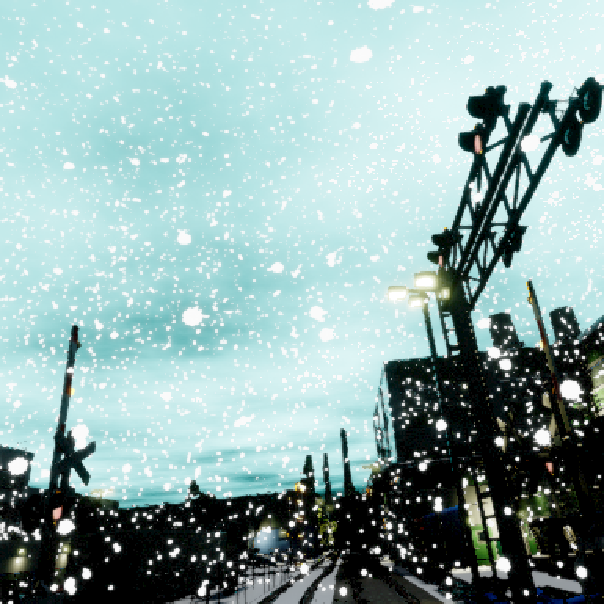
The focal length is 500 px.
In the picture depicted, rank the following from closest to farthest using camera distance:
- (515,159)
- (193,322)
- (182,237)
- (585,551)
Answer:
(193,322) → (182,237) → (515,159) → (585,551)

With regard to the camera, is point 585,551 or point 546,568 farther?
point 546,568

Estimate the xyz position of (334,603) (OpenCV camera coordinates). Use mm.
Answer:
(1646, 13356, 23939)

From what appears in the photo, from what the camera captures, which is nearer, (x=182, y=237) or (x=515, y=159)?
(x=182, y=237)

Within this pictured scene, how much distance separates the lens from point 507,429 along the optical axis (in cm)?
1258

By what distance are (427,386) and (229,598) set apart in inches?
813

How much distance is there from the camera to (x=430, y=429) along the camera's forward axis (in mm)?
39956

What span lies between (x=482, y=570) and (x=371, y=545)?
7.77 meters

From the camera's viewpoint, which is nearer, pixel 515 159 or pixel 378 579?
pixel 515 159

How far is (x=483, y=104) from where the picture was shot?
299 inches

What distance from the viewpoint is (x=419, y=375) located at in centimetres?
4168

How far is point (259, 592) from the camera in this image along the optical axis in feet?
121

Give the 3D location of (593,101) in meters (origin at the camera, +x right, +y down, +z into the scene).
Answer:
(4.55, -3.12, 7.19)

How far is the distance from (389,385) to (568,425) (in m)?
30.8

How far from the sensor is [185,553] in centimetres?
2840

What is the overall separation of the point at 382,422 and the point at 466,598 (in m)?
32.9

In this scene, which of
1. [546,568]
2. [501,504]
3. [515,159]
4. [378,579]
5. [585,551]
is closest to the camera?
[515,159]

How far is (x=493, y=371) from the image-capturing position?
4101cm

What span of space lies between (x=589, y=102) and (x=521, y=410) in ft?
121

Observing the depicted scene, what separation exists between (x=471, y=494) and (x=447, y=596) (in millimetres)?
24848

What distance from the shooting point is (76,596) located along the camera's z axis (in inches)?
848

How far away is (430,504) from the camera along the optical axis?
37849 millimetres

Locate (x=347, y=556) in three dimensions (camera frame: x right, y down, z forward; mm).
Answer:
(3345, 17112, 36011)
